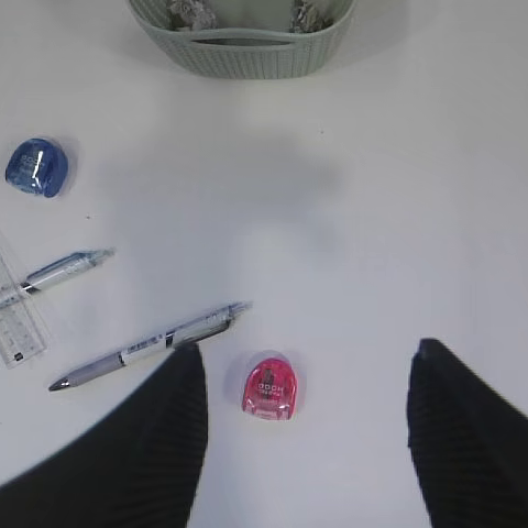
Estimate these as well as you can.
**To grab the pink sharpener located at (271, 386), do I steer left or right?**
left

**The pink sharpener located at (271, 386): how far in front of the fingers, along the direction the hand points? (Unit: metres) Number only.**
0.203

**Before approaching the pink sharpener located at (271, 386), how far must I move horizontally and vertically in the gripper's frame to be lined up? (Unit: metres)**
0.020 left, then 0.174 down

